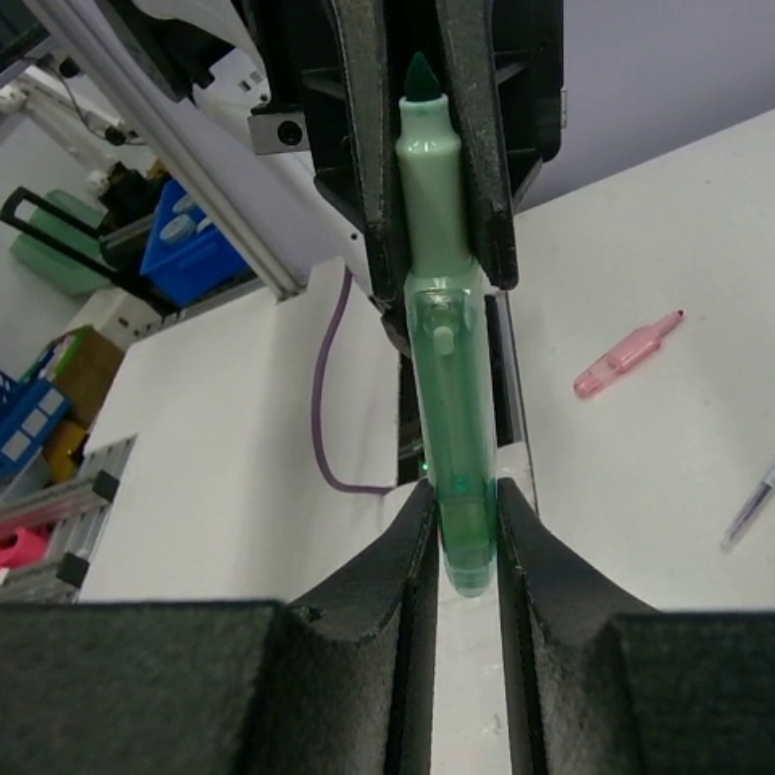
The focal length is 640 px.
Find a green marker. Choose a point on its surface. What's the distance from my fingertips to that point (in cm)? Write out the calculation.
Where the fingertips would meet: pixel (470, 474), depth ≈ 14.9 cm
Green marker: pixel (443, 283), depth ≈ 9.6 cm
Forward = object depth - fingertip depth = 9.6 - 14.9 = -5.3 cm
Right of the fingertips ≈ -0.4 cm
Down from the fingertips ≈ -3.5 cm
Total distance = sqrt(forward^2 + right^2 + down^2) = sqrt((-5.3)^2 + (-0.4)^2 + (-3.5)^2) = 6.4 cm
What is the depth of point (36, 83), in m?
1.194
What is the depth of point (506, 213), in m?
0.087
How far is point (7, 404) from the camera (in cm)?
217.0
